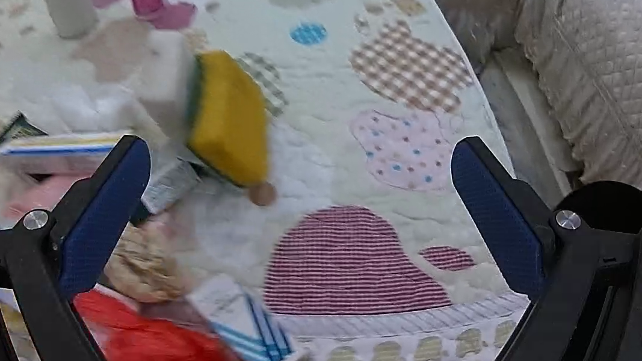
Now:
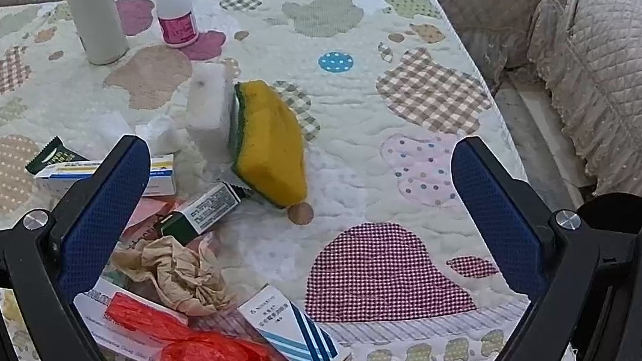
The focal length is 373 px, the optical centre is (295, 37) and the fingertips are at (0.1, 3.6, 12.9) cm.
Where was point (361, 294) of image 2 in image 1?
[324, 284]
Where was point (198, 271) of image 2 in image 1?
[148, 254]
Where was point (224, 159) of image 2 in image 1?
[181, 134]
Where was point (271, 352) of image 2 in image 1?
[222, 345]
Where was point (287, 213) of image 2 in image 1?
[248, 193]
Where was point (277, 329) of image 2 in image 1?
[229, 321]
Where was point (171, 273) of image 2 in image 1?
[119, 256]
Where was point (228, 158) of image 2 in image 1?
[184, 133]
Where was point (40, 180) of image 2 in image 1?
[0, 156]
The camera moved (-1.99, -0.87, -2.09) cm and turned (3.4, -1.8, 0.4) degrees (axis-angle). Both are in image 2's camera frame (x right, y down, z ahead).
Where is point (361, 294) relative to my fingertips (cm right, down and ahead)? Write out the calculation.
Match in image 1: (324, 284)
Lens distortion: too large to triangulate
Depth by eye ~ 21.1 cm
Right of the camera ~ 4.6 cm
Down from the camera ~ 17.9 cm
Offset = (right, down, depth) - fingertips = (4.6, 17.9, 21.1) - (0.1, 3.6, 12.9) = (4.5, 14.3, 8.2) cm
Between the fingers? no
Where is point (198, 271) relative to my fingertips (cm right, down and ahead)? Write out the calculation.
Match in image 1: (148, 254)
Lens distortion: too large to triangulate
Depth by eye ~ 20.0 cm
Right of the camera ~ -6.2 cm
Down from the camera ~ 15.1 cm
Offset = (right, down, depth) - fingertips = (-6.2, 15.1, 20.0) - (0.1, 3.6, 12.9) = (-6.3, 11.5, 7.1) cm
Between the fingers? no
